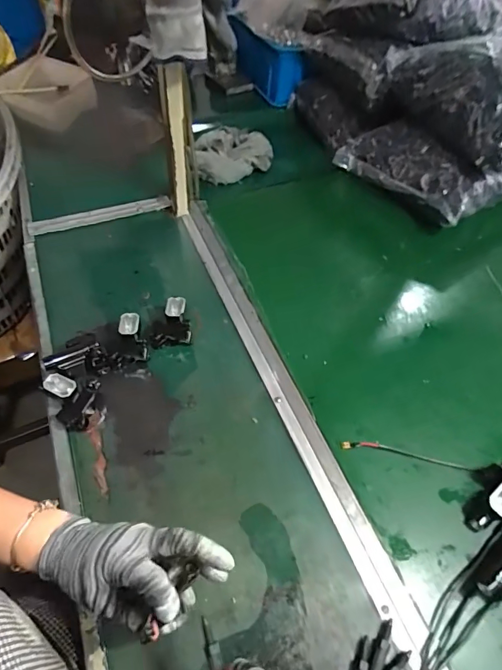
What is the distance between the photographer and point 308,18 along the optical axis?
98.1cm

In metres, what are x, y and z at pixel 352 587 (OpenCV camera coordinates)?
(0.102, 0.266, 0.414)

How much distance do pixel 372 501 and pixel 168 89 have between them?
624 millimetres

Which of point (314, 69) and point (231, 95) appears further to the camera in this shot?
point (231, 95)

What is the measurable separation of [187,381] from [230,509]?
7.22 inches

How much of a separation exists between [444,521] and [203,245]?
0.550 meters

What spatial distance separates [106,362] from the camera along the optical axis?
0.552 meters

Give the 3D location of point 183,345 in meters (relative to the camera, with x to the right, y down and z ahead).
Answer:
(-0.104, 0.023, 0.601)

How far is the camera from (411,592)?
41.9cm

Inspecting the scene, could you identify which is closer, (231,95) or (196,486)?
(196,486)

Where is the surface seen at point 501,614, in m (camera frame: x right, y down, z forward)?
(0.249, 0.287, 0.416)

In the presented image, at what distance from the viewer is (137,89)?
113.3 cm

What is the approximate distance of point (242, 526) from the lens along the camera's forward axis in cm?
44.6

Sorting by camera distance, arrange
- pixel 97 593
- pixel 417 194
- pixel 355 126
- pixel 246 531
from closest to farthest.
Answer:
pixel 97 593
pixel 246 531
pixel 417 194
pixel 355 126

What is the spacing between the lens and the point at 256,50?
1107mm

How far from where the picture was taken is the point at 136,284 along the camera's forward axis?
676 millimetres

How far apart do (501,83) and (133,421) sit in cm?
74.5

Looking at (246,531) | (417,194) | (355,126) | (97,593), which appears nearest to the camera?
(97,593)

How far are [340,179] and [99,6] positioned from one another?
1.684 ft

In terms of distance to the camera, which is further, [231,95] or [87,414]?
[231,95]

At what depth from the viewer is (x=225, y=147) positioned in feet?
3.026

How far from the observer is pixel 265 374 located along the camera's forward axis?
22.87 inches

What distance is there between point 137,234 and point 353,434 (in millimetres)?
500
